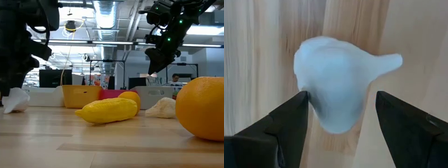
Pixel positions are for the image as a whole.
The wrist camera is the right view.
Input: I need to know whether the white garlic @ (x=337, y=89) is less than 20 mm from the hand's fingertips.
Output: yes
